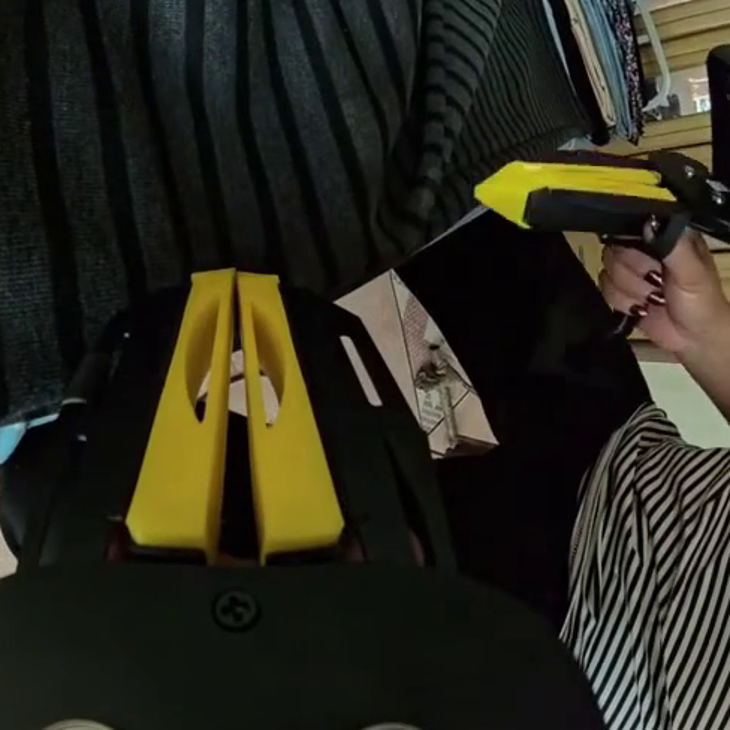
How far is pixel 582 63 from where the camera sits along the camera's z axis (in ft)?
2.550

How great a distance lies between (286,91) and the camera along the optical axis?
23.5 cm

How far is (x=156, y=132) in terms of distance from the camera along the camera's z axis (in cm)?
17.2

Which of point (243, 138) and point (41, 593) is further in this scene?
point (243, 138)

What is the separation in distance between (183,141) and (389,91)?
171 mm

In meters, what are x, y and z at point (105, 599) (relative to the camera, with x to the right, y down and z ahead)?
(-0.033, 0.034, 0.046)

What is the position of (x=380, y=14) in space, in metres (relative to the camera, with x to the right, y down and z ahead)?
(0.031, -0.262, 0.254)

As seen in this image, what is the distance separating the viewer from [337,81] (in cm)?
25.2

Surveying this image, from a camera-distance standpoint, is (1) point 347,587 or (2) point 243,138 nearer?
(1) point 347,587

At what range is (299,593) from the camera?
2.18 inches

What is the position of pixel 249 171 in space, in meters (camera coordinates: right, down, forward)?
(-0.065, -0.114, 0.223)

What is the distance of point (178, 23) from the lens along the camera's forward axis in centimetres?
16.2

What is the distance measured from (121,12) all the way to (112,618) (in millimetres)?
250

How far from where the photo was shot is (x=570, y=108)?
78.2 cm

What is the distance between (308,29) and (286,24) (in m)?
0.018

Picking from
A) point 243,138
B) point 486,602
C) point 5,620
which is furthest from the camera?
point 243,138

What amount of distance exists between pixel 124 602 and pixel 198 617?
10mm

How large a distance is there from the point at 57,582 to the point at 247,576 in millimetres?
27

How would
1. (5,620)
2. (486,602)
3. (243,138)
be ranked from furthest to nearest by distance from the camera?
(243,138)
(486,602)
(5,620)

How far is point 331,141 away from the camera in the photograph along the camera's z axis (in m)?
0.257

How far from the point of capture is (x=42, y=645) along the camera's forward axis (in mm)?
38
